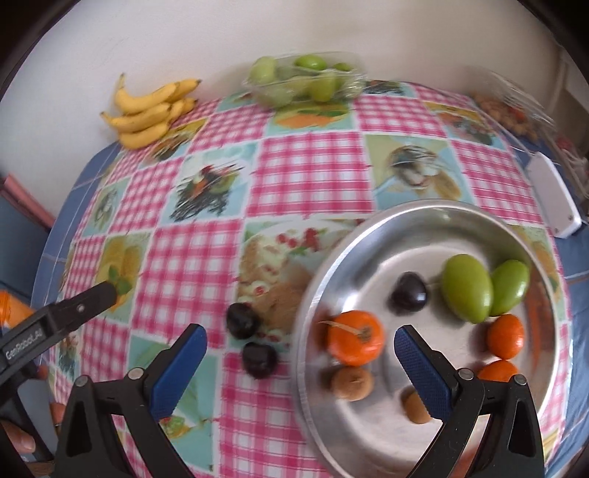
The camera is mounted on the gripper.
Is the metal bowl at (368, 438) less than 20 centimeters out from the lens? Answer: yes
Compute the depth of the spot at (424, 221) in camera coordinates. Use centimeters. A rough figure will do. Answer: Depth: 16 centimeters.
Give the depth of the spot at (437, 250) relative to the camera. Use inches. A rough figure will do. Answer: The spot at (437, 250) sits about 7 inches away.
